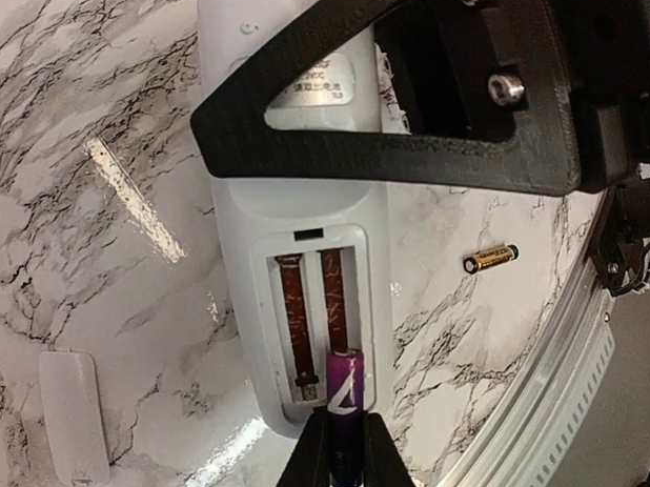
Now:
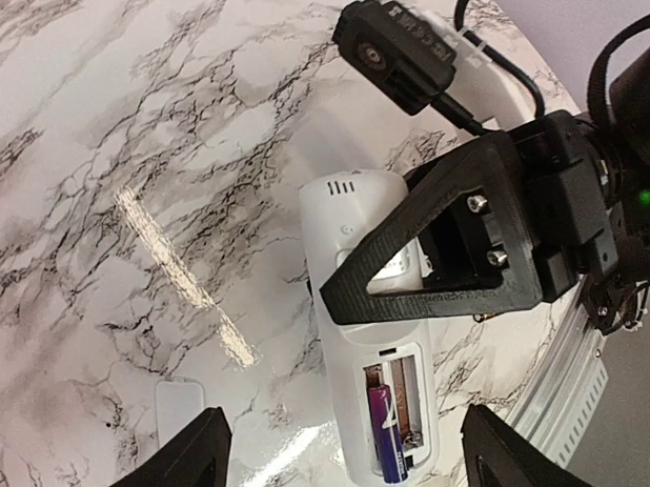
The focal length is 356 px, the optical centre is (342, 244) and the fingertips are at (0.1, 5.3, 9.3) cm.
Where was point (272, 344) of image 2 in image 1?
[182, 300]
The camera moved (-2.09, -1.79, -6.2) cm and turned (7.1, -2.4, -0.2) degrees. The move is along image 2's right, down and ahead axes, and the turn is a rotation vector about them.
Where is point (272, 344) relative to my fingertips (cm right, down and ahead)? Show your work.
Match in image 1: (182, 300)
Lens distortion: too large to triangulate
Estimated depth ≈ 19.8 cm
Right of the camera ≈ -4.0 cm
Down from the camera ≈ 5.8 cm
From the fingertips = (right, down, depth) - fingertips = (-4.0, 5.8, 19.8) - (0.1, 5.3, 9.3) = (-4.1, 0.5, 10.5) cm
Between the fingers? no
